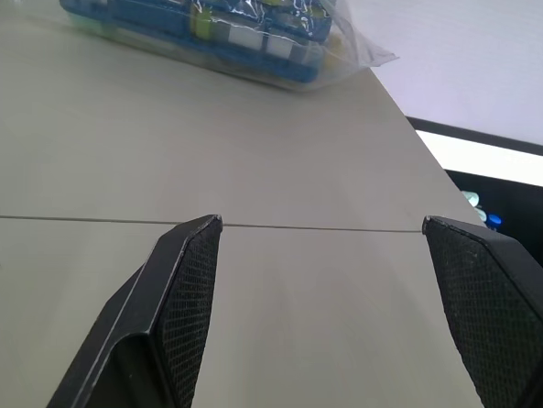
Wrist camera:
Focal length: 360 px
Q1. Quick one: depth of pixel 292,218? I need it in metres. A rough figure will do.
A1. It's 0.24 m away.

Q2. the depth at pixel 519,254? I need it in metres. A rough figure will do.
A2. About 0.07 m.

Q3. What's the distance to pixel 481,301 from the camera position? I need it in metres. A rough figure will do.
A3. It's 0.07 m away.

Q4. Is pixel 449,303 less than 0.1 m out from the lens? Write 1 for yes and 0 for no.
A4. 1

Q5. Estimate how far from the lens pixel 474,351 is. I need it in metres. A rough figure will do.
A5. The depth is 0.07 m.

